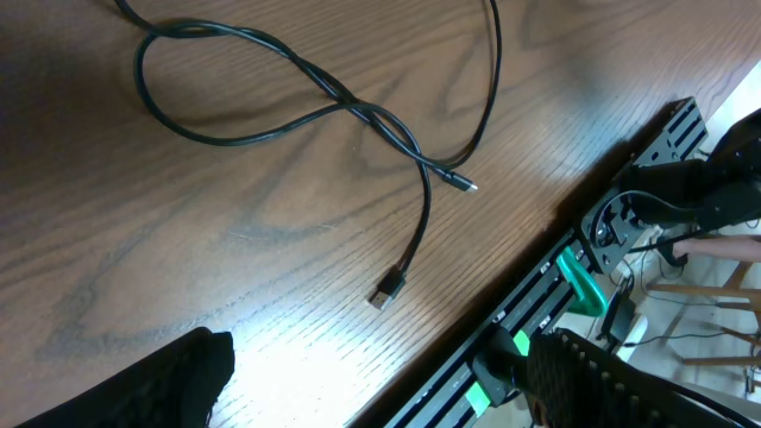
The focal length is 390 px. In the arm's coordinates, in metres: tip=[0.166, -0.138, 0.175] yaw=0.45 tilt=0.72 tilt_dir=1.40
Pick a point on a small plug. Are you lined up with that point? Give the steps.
Small plug: pixel (392, 283)
Going straight down, the gripper lands at: (256, 289)
Error right in the image ≈ 0.104 m
Error up in the image ≈ 0.002 m
Image right, in the arm's axes = (cos(yaw), sin(yaw)) = (cos(0.45), sin(0.45)) = (0.900, 0.435)
Image up, in the arm's axes = (-sin(yaw), cos(yaw)) = (-0.435, 0.900)
Move = error right × image right + error up × image up = 0.104 × (0.900, 0.435) + 0.002 × (-0.435, 0.900) = (0.093, 0.047) m
New position = tip + move = (0.166, -0.138) + (0.093, 0.047) = (0.259, -0.091) m
Length of the move = √(0.093² + 0.047²) = 0.104 m
Lined up (within 0.02 m)? 0.104 ≥ 0.02, so no
